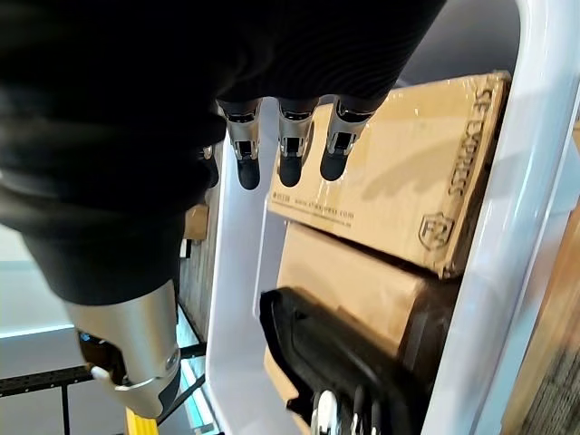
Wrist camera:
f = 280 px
From the viewpoint of this photo, pixel (314,181) is 341 millimeters away.
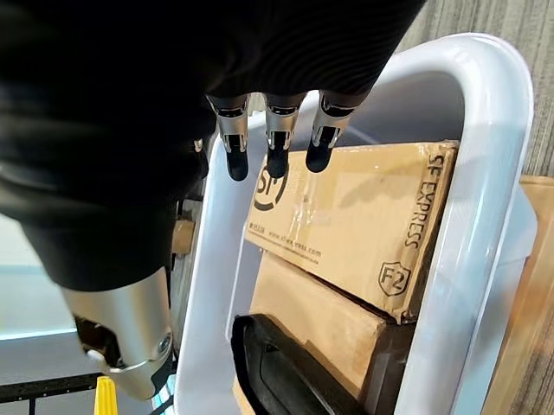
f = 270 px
From the viewpoint of this photo, pixel (147,381) is 81 millimeters away.
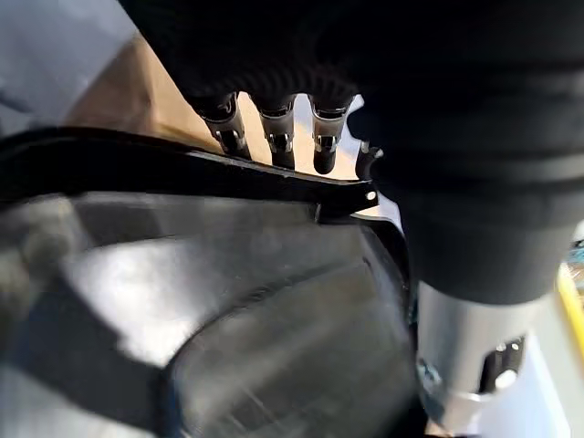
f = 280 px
From the viewpoint of this photo, pixel (110,233) is 118 millimeters away.
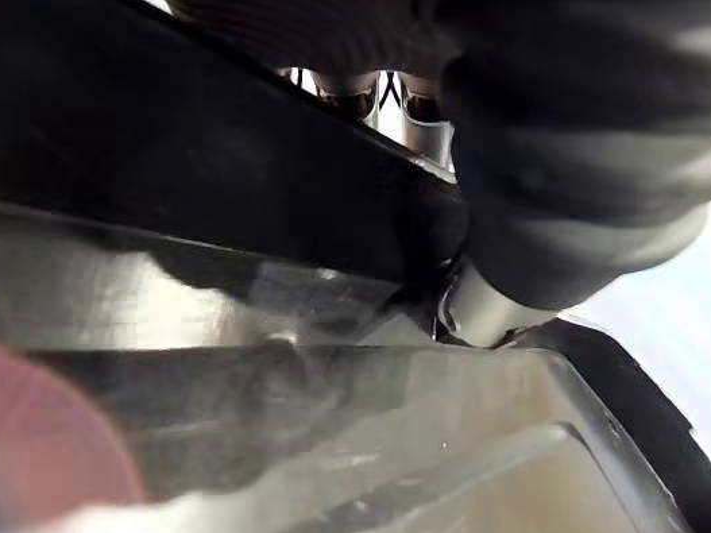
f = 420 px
From the viewpoint of this photo, pixel (93,417) is 110 millimeters away.
